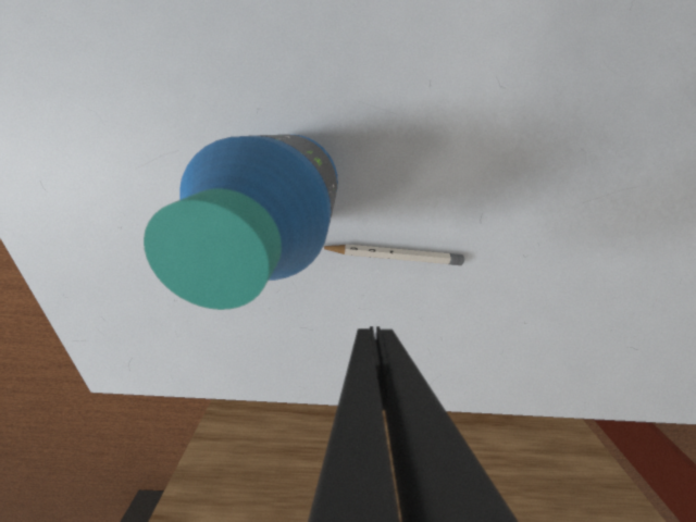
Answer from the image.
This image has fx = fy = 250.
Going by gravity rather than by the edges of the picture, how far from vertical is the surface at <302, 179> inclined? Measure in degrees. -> 32 degrees
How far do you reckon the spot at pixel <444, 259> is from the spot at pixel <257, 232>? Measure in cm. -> 15.2 centimeters
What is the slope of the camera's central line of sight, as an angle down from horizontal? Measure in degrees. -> 63 degrees
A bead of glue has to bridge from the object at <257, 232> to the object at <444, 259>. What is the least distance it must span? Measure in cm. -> 1.9 centimeters
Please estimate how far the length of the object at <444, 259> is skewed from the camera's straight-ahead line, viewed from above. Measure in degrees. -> 85 degrees
